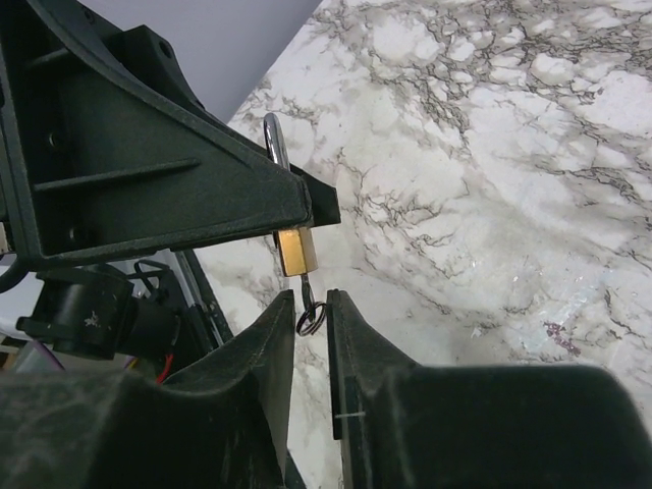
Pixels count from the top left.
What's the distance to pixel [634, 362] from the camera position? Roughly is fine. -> 214 millimetres
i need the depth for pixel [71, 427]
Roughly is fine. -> 31 millimetres
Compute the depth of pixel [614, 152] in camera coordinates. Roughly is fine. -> 259 millimetres
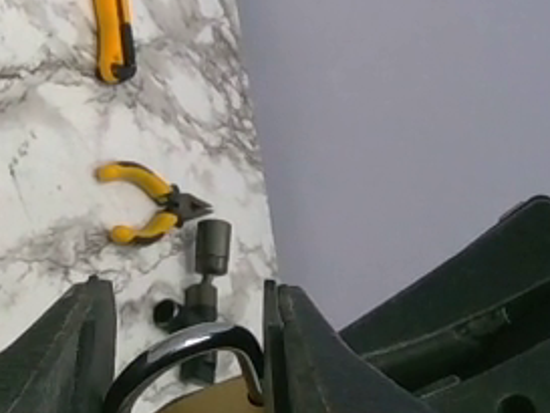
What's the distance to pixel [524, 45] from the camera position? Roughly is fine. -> 755 millimetres
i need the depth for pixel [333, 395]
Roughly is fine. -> 91 millimetres
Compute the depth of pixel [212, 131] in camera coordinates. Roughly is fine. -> 716 millimetres
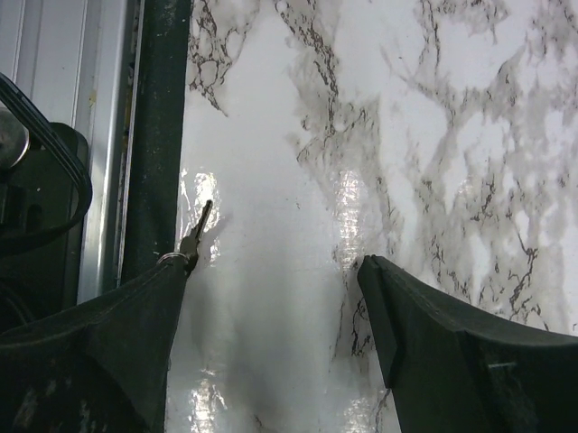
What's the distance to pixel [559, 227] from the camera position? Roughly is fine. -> 157 millimetres
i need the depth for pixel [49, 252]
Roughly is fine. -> 148 millimetres
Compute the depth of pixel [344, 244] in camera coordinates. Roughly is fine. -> 156 millimetres
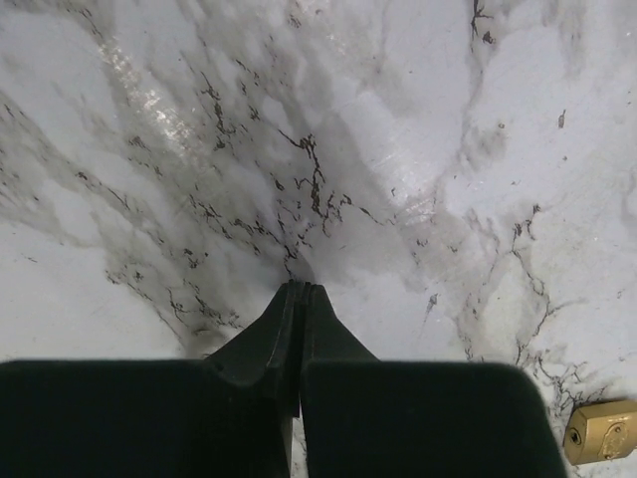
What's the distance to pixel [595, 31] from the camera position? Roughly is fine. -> 125 millimetres
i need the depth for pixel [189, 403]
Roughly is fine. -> 32 millimetres
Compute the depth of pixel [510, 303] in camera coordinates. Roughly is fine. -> 169 millimetres
